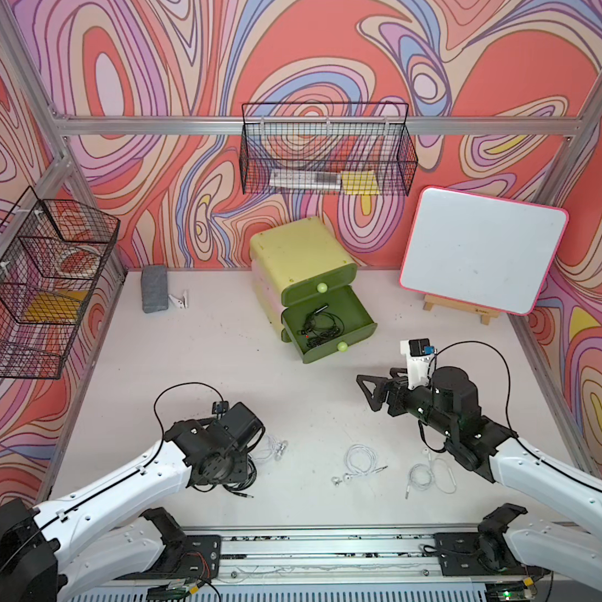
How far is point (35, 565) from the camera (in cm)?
39.7
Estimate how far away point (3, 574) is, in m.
0.398
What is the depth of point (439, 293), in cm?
109.3
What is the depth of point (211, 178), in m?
1.035
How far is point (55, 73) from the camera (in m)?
0.834
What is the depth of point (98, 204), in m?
1.072
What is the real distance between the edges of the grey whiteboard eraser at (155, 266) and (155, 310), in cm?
14.6
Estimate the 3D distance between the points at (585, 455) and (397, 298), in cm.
56.8
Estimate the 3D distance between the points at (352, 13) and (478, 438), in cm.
79.9
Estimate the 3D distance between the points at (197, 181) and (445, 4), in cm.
65.6
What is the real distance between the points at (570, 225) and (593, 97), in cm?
27.2
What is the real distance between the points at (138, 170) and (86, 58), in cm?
25.6
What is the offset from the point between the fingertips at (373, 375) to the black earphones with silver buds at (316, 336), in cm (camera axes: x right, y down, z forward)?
-11.3, -7.2, 12.3
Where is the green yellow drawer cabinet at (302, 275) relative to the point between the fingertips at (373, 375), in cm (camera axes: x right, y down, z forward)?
-14.8, -21.2, 7.0
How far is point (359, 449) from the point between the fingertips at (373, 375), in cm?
17.6
